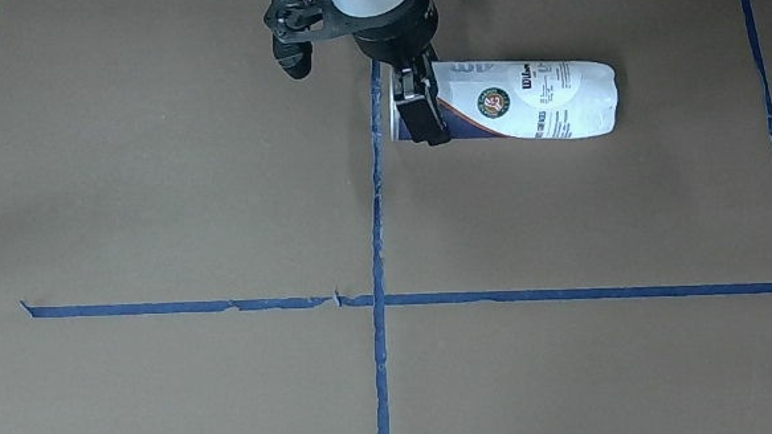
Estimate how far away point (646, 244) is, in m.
0.87
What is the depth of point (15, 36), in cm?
92.5
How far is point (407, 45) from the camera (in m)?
0.76
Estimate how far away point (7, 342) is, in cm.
80.5
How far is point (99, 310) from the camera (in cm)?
81.8
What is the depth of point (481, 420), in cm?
79.3
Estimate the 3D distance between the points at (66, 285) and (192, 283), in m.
0.11
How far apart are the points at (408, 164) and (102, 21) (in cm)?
35.4
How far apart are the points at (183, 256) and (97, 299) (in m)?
0.08
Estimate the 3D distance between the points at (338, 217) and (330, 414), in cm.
18.5
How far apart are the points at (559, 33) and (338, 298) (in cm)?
36.5
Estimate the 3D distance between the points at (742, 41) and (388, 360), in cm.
50.1
